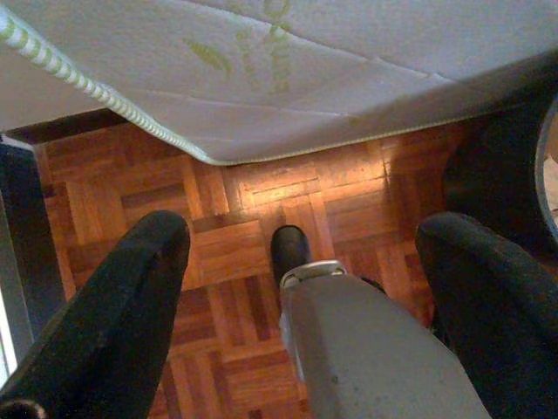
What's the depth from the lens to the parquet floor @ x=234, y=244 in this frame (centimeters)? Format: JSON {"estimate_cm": 64.2}
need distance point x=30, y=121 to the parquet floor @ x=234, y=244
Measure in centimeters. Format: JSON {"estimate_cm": 39.2}
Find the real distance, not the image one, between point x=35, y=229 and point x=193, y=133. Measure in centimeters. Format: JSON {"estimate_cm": 43.1}
